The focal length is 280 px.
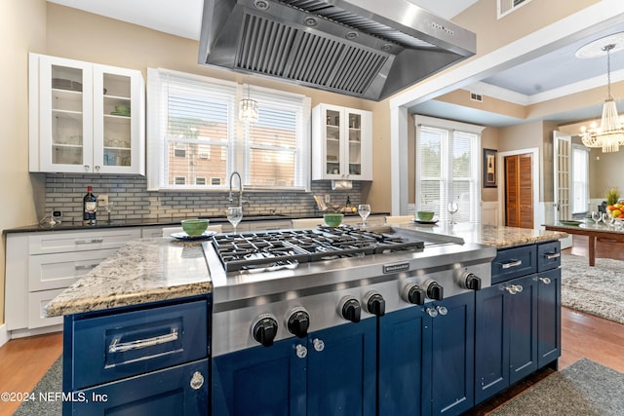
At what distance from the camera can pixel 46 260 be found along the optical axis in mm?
2396

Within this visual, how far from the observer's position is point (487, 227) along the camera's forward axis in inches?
85.0

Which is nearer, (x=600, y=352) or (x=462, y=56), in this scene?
(x=462, y=56)

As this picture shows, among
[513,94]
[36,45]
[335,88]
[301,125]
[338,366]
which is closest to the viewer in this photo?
[338,366]

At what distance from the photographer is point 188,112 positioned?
3.53 meters

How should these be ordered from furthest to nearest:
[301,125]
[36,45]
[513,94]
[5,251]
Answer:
1. [513,94]
2. [301,125]
3. [36,45]
4. [5,251]

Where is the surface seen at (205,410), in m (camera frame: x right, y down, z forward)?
(-0.32, 0.60, 0.84)

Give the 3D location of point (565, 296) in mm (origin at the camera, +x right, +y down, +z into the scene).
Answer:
(2861, 999, 3182)

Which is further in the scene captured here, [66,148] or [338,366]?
[66,148]

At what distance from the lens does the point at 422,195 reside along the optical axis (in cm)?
510

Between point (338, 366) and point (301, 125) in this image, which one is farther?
point (301, 125)

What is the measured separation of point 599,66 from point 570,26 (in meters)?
3.06

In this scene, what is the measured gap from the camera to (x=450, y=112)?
500 cm

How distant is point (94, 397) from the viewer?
731 mm

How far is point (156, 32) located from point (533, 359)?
15.5ft

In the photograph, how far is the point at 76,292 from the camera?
2.50ft

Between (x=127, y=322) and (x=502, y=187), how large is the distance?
7393 mm

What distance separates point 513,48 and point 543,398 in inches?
114

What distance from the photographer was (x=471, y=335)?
1431 millimetres

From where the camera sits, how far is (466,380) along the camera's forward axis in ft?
4.66

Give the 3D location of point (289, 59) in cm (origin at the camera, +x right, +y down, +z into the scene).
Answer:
(-13, -82, 156)

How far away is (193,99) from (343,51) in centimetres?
264

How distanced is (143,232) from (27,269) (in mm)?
870
